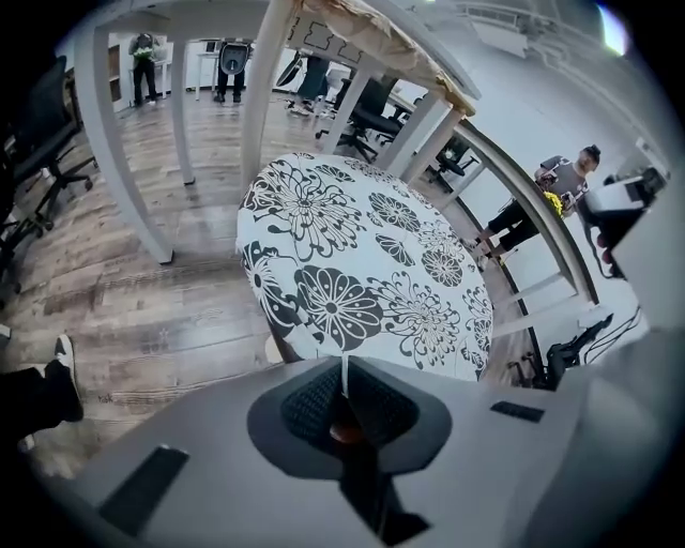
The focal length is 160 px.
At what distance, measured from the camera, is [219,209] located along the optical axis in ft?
1.948

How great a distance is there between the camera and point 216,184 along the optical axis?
64.6cm

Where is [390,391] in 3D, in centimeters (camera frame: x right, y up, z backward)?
(2.3, -5.7, -6.9)

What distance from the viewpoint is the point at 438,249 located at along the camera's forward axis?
261 millimetres

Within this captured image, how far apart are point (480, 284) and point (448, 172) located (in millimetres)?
3319

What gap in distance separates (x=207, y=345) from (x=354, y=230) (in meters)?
0.522

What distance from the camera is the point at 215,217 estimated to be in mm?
569

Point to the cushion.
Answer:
(364, 268)

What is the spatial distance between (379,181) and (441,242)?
166 millimetres

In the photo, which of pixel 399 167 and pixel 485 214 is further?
pixel 485 214

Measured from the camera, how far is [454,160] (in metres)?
2.047

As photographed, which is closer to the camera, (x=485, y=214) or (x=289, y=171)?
(x=289, y=171)

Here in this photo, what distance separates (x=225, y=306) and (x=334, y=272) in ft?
1.584

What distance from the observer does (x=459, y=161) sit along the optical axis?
6.840 feet

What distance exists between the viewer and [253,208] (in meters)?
0.134

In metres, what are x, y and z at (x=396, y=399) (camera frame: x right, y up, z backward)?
(0.025, -0.060, -0.065)

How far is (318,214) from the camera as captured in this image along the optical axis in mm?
183

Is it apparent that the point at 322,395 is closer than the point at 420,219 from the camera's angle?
Yes
